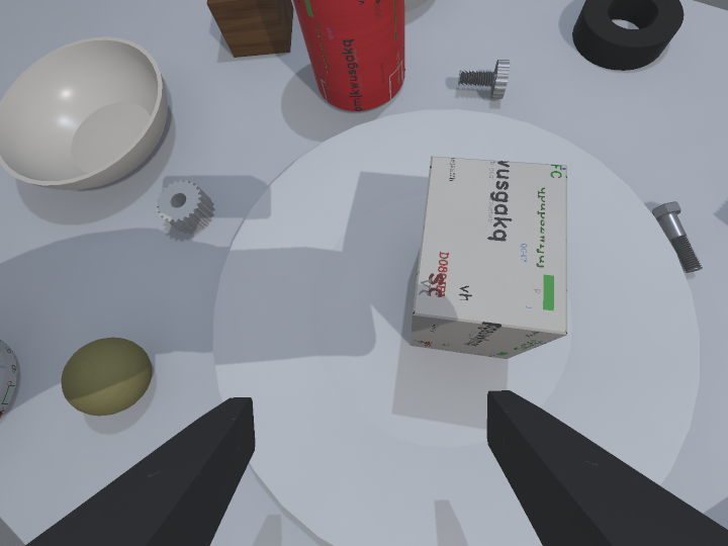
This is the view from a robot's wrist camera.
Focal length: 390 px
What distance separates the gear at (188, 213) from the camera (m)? Depth: 0.250 metres.
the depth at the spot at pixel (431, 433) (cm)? Its depth is about 20.8 centimetres.
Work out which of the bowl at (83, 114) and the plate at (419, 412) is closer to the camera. The plate is closest.
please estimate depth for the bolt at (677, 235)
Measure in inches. Approximately 8.7 inches.
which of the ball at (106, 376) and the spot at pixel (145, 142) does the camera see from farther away It would be the spot at pixel (145, 142).
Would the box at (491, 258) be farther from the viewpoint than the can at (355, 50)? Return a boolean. false
